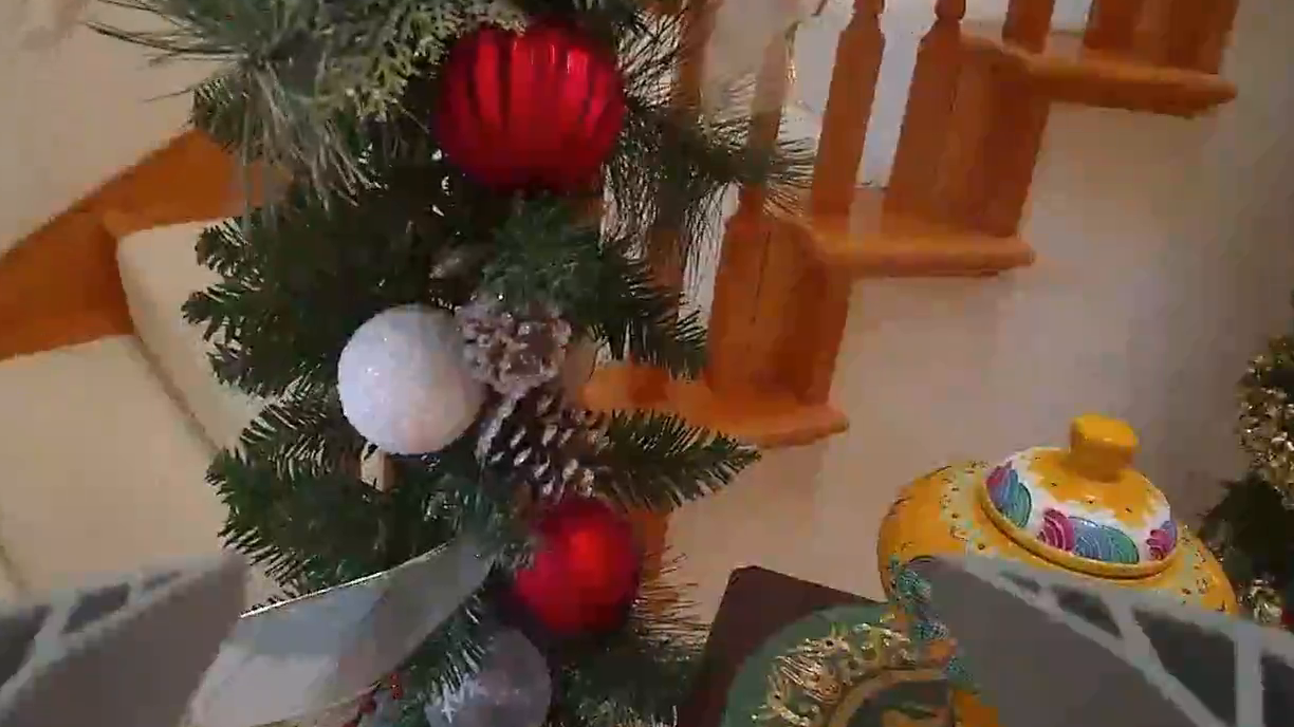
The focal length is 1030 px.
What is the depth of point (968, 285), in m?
1.047
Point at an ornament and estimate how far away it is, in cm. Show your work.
Pixel: (406, 385)
Edge pixels: (380, 312), (432, 451)
Apparent size = sqrt((432 - 380)^2 + (451 - 312)^2) = 148 px
True size ≈ 6.8 cm
Distance from the camera = focal length * true size / apparent size = 1030 * 6.8 / 148 = 47.3 cm
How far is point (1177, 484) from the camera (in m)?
1.097
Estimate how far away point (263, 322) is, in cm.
51.4
